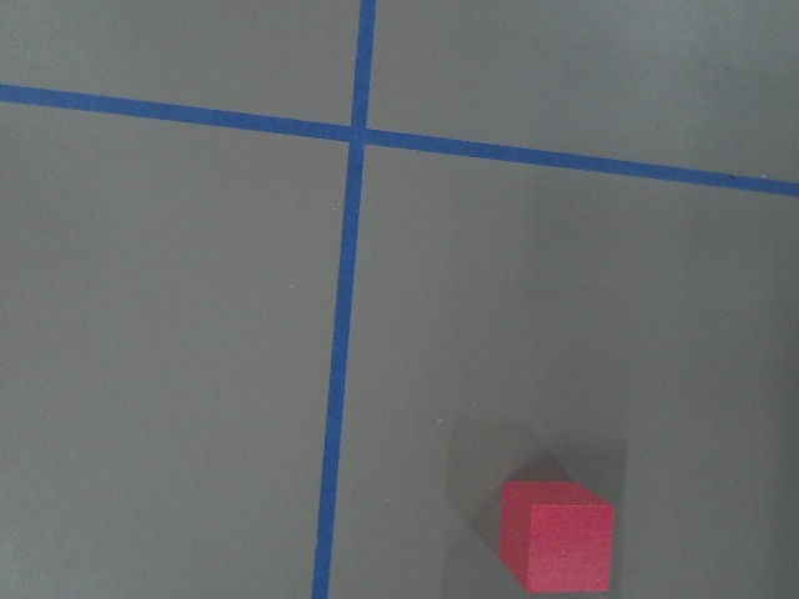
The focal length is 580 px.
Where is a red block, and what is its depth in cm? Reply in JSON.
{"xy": [556, 537], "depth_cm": 32.9}
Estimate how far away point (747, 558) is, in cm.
41.3
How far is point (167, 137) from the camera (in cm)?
34.2
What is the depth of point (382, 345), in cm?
36.5
